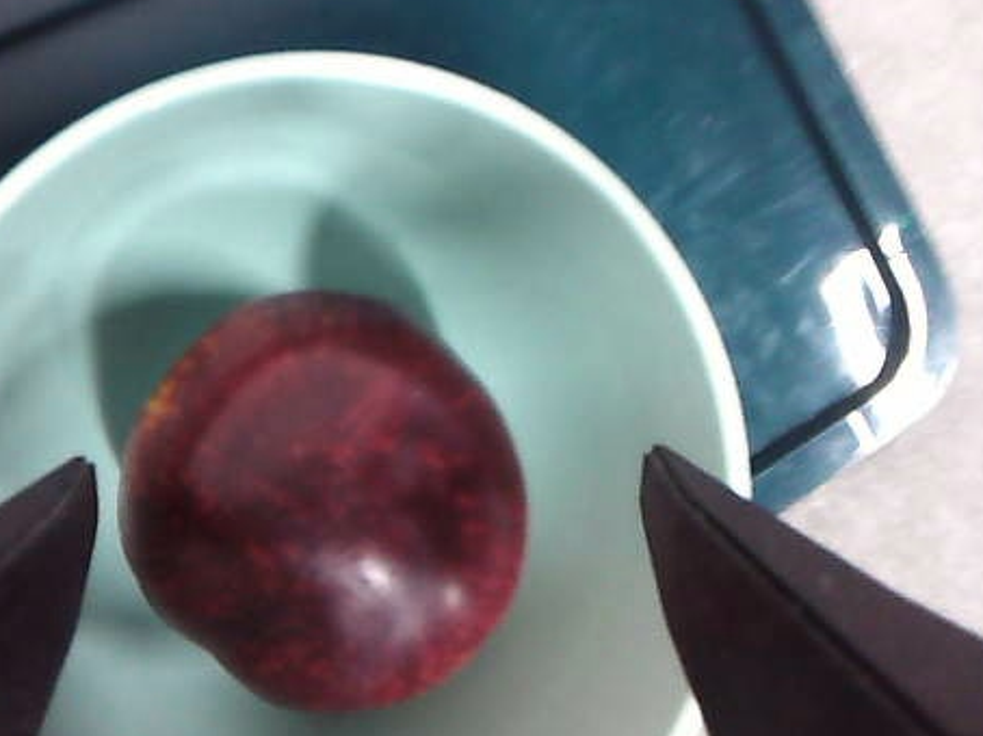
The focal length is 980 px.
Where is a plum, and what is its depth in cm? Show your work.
Pixel: (325, 531)
Endpoints: (169, 371), (489, 637)
Apparent span = √((489 - 169)² + (637 - 371)²) = 416 px
Actual span ≈ 6.0 cm
Depth = focal length × actual span / apparent span = 980 × 6.0 / 416 = 14.1 cm
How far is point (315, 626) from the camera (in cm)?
12.9
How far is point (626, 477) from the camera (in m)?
0.160
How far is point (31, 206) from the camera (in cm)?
13.6
